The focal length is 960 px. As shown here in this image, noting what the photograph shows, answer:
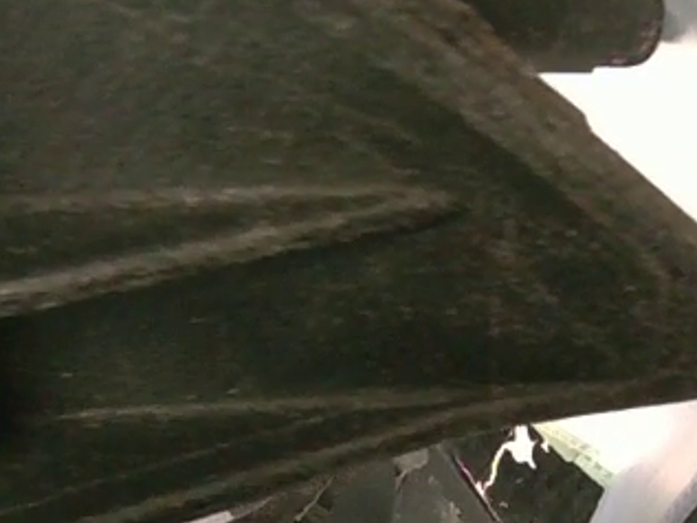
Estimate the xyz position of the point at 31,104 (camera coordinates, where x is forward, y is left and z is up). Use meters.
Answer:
(0.071, 0.020, 0.010)

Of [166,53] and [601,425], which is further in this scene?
[601,425]

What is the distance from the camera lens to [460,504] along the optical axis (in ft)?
0.817

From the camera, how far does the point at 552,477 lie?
0.214 metres

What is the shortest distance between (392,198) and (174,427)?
0.094 feet

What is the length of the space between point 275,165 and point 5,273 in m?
0.019

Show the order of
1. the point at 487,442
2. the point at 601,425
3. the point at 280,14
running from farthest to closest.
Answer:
the point at 487,442 > the point at 601,425 > the point at 280,14

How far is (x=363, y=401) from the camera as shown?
0.274ft

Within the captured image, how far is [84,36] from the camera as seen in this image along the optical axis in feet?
0.221

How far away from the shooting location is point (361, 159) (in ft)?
0.232

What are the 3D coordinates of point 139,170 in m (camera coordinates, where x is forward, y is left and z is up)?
(0.073, 0.014, 0.006)

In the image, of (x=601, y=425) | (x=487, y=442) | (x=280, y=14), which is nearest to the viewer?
(x=280, y=14)

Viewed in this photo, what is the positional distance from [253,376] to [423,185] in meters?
0.023

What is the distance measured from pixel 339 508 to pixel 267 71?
6.2cm

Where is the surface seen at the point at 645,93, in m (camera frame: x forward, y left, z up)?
(0.178, -0.056, 0.032)

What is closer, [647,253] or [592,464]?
[647,253]

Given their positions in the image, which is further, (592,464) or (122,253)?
(592,464)

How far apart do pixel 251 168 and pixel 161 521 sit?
0.101 ft

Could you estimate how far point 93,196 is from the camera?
7.4 centimetres

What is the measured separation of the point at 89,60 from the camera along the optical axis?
69 mm

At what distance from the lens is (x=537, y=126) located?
6.8cm

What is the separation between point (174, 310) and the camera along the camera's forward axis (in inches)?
3.14
